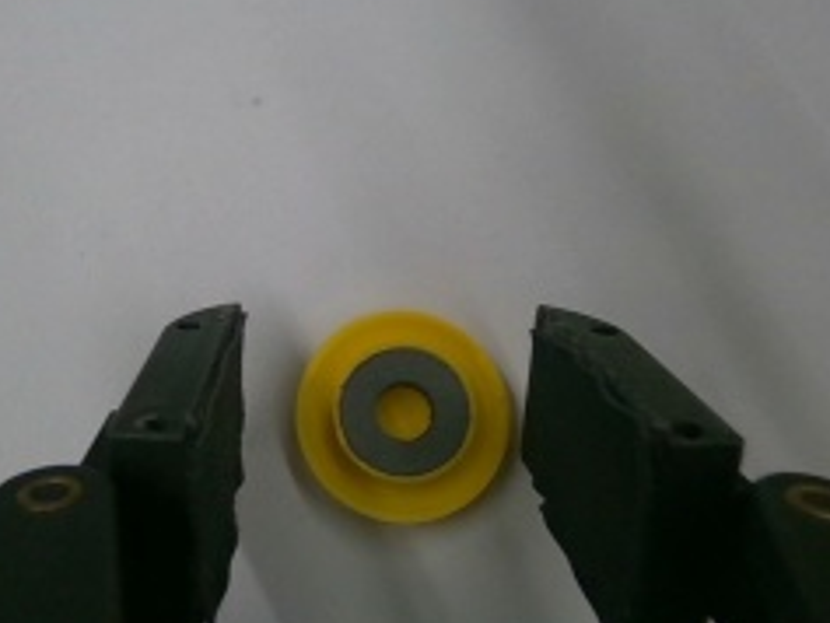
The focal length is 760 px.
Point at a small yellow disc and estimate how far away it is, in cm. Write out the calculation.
Pixel: (400, 498)
Edge pixels: (329, 344), (477, 493)
Size in the image = √((477 - 329)² + (493 - 344)²) = 210 px
True size ≈ 2.9 cm
Depth = focal length · true size / size in the image = 760 · 2.9 / 210 = 10.5 cm
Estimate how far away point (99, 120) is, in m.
0.127
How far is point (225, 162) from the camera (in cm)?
12.4
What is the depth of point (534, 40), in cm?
13.0
